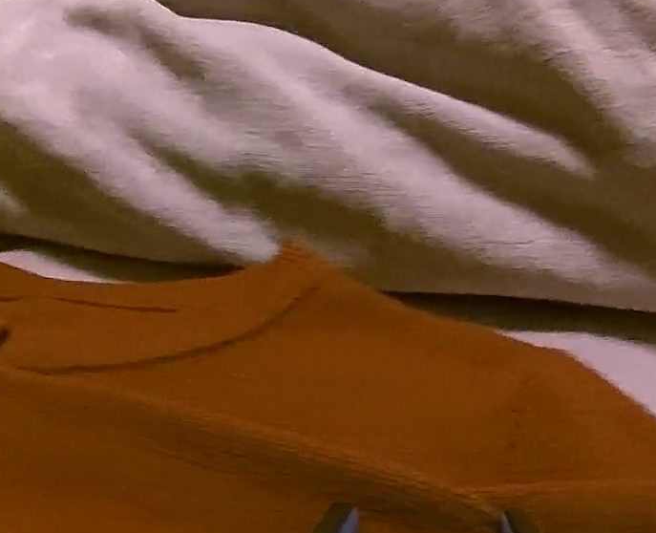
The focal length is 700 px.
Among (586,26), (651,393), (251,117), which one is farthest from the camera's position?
(251,117)

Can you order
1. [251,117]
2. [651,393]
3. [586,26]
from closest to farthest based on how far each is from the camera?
[651,393]
[586,26]
[251,117]

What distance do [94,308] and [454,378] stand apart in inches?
5.34

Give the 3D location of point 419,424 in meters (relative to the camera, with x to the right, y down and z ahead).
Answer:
(0.026, 0.045, 0.201)

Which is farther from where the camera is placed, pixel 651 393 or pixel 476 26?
pixel 476 26

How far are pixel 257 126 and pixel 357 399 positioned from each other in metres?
0.132

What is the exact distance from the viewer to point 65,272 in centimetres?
30.8

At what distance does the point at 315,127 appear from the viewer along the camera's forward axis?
28.7 centimetres

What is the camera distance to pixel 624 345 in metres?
0.254

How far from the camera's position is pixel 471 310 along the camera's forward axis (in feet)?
0.898

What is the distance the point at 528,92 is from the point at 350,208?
0.272ft

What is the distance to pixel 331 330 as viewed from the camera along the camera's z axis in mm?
248

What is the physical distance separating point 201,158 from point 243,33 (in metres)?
0.069

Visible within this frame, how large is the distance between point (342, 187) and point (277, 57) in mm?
76

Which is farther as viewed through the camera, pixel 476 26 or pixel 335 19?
pixel 335 19

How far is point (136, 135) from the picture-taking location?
0.306m

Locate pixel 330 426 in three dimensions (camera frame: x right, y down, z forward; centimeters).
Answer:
(0.0, 4.5, 19.9)

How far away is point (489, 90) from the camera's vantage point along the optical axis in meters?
0.275

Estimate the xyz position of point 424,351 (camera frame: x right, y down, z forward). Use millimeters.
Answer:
(32, 28, 235)

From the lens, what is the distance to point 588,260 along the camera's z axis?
0.258 metres

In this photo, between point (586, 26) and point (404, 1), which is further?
point (404, 1)

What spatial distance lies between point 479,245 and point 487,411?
3.18 inches

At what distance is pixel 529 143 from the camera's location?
0.264 meters
